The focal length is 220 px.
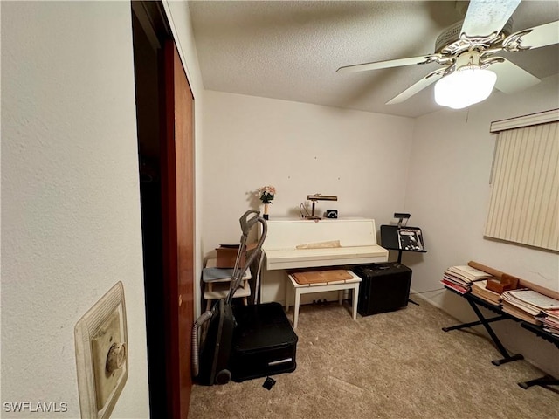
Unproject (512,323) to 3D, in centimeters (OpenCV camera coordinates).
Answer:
(211, 103, 197)

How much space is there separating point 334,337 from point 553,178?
7.33 feet

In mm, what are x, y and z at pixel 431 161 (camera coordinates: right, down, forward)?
(1898, -607, 2730)

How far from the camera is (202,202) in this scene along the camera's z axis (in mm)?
2342

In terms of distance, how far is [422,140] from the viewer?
2.85 m

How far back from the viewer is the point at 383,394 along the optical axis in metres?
1.53

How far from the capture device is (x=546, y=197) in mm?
1772

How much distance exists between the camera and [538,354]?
1.80 metres

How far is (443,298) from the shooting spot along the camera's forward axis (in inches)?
102

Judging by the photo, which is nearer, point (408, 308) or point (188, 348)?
point (188, 348)

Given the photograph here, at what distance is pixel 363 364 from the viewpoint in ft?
5.83

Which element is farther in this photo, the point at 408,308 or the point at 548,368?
the point at 408,308

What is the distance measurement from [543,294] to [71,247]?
9.33 ft

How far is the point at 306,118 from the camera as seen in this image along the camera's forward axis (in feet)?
8.50

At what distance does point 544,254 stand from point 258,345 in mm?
2416

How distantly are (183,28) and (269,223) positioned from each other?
1684mm

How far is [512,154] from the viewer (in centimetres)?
199

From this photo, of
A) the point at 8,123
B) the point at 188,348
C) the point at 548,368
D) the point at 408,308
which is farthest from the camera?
the point at 408,308

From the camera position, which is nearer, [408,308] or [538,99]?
[538,99]

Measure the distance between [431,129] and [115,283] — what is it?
134 inches

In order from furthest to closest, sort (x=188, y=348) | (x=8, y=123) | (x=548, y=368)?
(x=548, y=368), (x=188, y=348), (x=8, y=123)

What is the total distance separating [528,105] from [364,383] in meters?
2.68

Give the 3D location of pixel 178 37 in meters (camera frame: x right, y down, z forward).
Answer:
(-0.46, -0.78, 0.99)
